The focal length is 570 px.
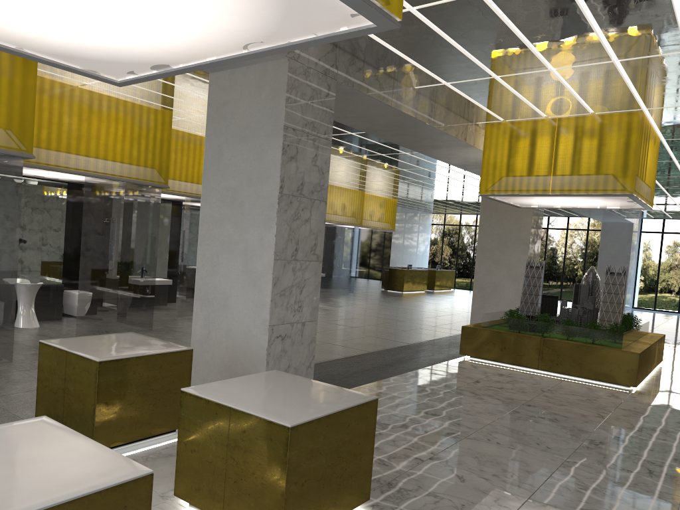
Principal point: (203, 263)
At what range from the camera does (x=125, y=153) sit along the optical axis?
14.1 metres

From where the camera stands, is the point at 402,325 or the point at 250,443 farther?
the point at 402,325

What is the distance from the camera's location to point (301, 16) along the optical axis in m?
3.81

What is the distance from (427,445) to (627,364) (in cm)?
746

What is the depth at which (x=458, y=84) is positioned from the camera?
10.8 metres

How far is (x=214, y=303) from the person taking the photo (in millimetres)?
9334

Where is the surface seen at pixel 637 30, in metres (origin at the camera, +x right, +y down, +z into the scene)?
(6.01, -3.22, 7.81)

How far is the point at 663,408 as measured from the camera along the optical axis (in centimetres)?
1078

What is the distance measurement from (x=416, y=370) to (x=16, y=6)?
446 inches

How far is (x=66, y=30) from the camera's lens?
173 inches

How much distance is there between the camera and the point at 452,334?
1886 centimetres

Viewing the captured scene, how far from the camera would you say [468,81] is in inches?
419

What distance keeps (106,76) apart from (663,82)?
32.9 feet

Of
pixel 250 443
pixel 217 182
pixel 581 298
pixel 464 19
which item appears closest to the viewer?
pixel 250 443

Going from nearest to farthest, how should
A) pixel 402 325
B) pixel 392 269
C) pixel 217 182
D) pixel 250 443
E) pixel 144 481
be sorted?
pixel 144 481
pixel 250 443
pixel 217 182
pixel 402 325
pixel 392 269

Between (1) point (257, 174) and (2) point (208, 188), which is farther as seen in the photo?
(2) point (208, 188)

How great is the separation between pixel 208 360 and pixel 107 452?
571cm

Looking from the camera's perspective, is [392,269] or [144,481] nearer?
[144,481]

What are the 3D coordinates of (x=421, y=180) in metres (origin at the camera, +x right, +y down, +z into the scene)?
(10.01, -3.77, 25.86)

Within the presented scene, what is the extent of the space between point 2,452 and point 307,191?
21.6 ft

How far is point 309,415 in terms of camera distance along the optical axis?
490cm

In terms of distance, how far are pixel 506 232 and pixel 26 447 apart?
19.1 m

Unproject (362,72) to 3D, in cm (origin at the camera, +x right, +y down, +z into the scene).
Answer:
(283, -336, 995)
